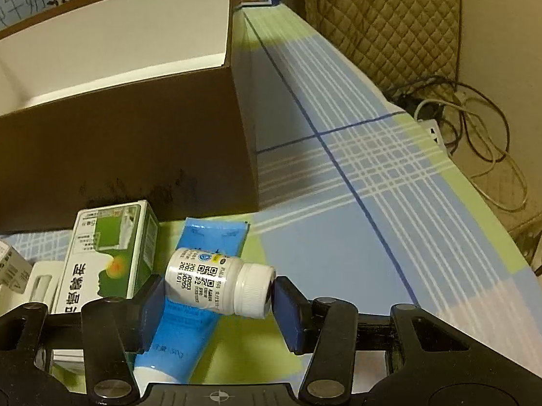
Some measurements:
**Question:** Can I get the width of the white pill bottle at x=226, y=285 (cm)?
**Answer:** approx. 2.2 cm

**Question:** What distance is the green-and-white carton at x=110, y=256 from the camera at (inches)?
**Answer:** approx. 8.6 in

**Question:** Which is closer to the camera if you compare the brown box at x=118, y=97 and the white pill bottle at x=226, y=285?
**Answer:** the white pill bottle

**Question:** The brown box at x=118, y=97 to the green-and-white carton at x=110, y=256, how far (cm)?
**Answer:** approx. 9.8 cm

